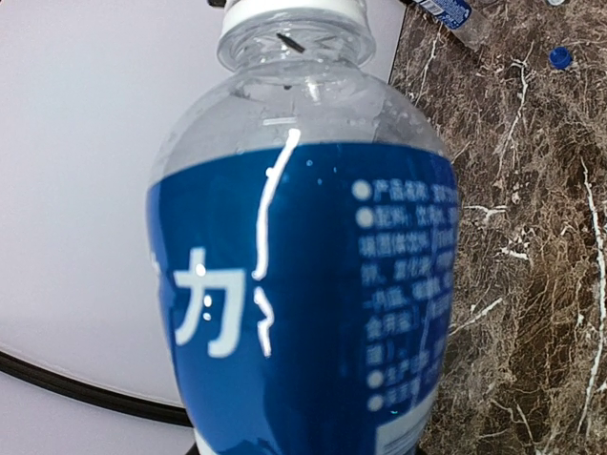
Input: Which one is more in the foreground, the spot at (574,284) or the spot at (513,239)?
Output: The spot at (574,284)
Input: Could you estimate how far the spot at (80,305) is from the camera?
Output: Around 50.3 cm
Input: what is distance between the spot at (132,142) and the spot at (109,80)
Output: Around 14.1 cm
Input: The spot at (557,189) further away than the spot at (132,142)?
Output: No
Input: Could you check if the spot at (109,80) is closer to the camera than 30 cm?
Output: No
